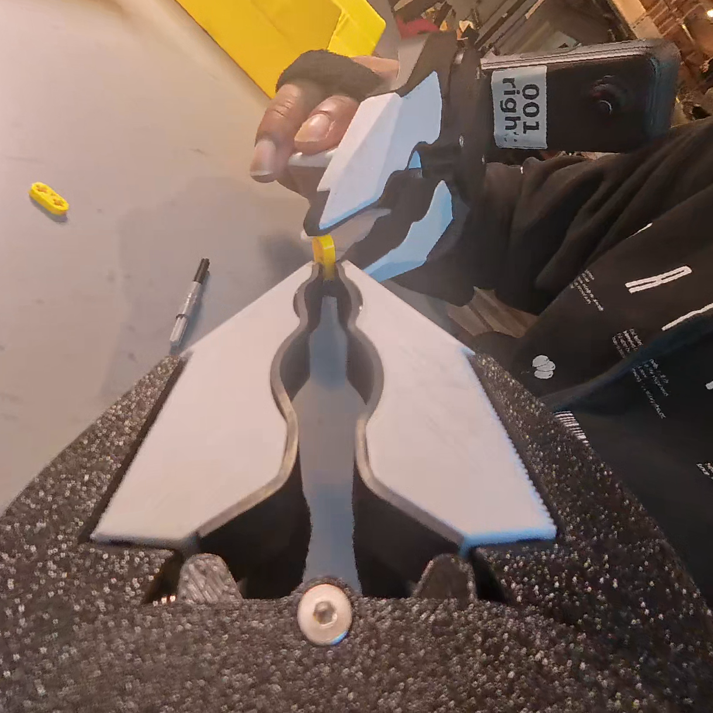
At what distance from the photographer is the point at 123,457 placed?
7.5cm

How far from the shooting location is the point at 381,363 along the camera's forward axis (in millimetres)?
96

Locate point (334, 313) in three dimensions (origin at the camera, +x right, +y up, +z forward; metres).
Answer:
(-0.016, 0.030, 0.306)

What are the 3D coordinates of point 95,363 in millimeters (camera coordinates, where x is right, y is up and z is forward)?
(-97, -2, 170)

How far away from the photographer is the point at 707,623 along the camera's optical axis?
6.0 cm

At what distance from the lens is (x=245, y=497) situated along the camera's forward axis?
70 mm

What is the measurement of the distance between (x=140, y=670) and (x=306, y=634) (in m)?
0.017

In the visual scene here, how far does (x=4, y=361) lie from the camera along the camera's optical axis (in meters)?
0.148

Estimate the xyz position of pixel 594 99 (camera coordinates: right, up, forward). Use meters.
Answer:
(0.107, 0.118, 0.208)

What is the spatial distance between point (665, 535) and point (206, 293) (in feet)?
0.745

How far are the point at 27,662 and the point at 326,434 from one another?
0.187m

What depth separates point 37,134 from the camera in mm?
205

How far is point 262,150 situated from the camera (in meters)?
0.181

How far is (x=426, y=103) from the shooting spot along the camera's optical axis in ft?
0.600

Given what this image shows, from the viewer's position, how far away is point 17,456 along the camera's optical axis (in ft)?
0.453
